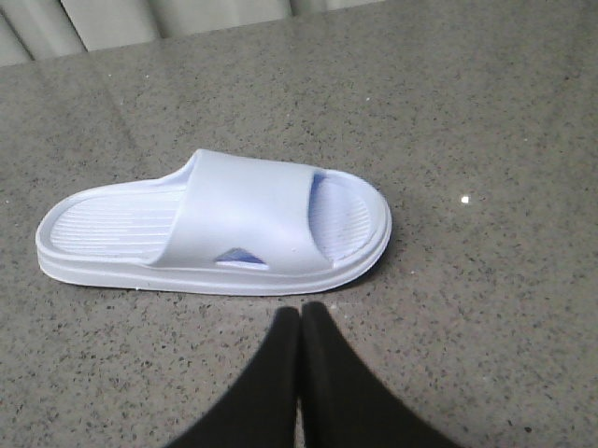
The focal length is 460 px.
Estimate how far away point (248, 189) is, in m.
0.28
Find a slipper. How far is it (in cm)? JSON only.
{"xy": [229, 224], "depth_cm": 26.3}
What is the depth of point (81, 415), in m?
0.25
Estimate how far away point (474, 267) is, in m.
0.27
